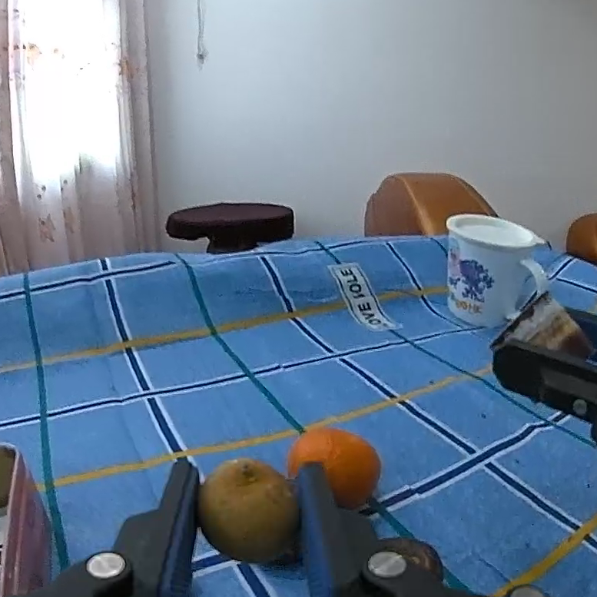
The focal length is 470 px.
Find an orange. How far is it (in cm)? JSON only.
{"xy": [352, 462], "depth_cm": 21.5}
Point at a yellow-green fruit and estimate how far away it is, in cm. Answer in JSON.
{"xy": [245, 506], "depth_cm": 10.3}
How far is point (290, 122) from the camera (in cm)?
227.9
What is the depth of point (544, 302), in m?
0.142
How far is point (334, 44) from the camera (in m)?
2.045
